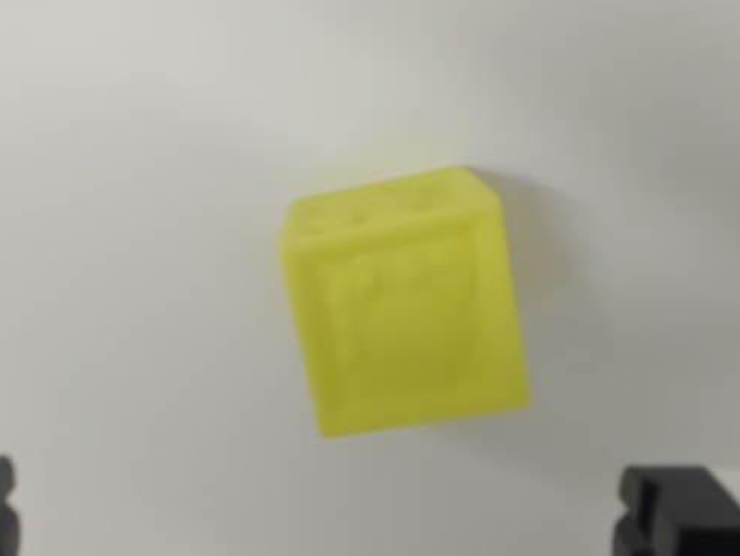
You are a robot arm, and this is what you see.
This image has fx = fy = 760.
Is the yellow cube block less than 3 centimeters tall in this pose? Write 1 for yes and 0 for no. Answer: 0
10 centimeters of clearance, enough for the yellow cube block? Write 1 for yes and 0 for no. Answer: 1
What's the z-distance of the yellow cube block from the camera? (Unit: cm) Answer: 19.0
